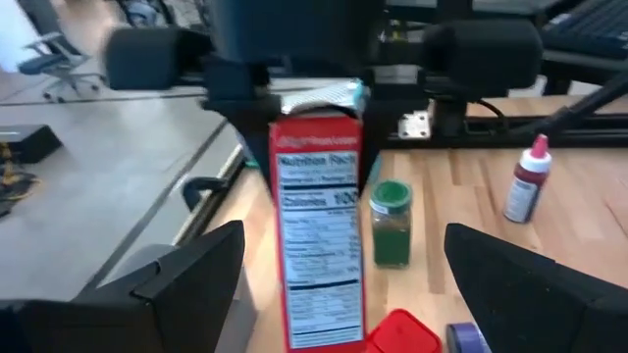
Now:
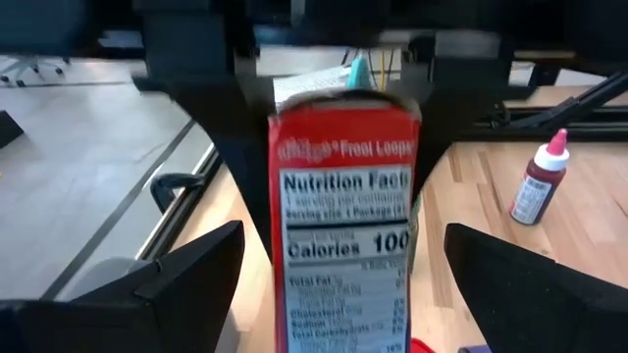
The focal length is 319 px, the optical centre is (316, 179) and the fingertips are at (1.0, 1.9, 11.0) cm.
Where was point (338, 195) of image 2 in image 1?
[312, 168]
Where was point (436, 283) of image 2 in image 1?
[431, 274]
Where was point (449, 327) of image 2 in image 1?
[440, 309]
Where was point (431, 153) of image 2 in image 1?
[376, 146]
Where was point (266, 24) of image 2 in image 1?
[273, 66]
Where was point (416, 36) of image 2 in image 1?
[365, 70]
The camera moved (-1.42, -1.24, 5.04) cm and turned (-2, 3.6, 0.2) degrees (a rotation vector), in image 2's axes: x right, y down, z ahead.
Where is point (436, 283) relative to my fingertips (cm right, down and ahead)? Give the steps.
Match in image 1: (431, 274)
Lens distortion: small
Corrected for the turn = (431, 274) rotated by (2, -3.6, -0.2) degrees = (408, 260)
Shift in x = 408 − 436 = -28 px
Pixels from centre = 408 − 316 = 92 px
Depth = (focal length × move right − pixels from centre × move ahead) / shift = (319 × (-1.42) − 92 × 5.04) / (-28) = (-452.98 − 463.68) / (-28) = -916.66 / (-28) = 32.7 cm
Right of the camera = (x − centre x) × depth / focal length = (436 − 316) × 32.7 / 319 = 12.3 cm
Down from the camera = (y − centre y) × depth / focal length = (283 − 179) × 32.7 / 319 = 10.7 cm
From the fingertips = (right, down, depth) − fingertips = (12.3, 10.7, 32.7) − (1.0, 1.9, 11.0) = (11.3, 8.8, 21.7) cm
Would the fingertips close on that exact spot? no
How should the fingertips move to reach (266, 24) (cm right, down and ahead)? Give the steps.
Match in image 1: (273, 66)
Lens distortion: small
Corrected for the turn = (273, 66) rotated by (2, -3.6, -0.2) degrees = (251, 52)
Shift in y = 52 − 24 = 28 px
Pixels from centre = 52 − 179 = -127 px
Depth = (focal length × move down − pixels from centre × move ahead) / shift = (319 × (-1.24) − (-127) × 5.04) / 28 = (-395.56 − (-640.08)) / 28 = 244.52 / 28 = 8.7 cm
Right of the camera = (x − centre x) × depth / focal length = (266 − 316) × 8.7 / 319 = -1.4 cm
Down from the camera = (y − centre y) × depth / focal length = (24 − 179) × 8.7 / 319 = -4.2 cm
From the fingertips = (right, down, depth) − fingertips = (-1.4, -4.2, 8.7) − (1.0, 1.9, 11.0) = (-2.4, -6.1, -2.3) cm
Would the fingertips close on that exact spot? no
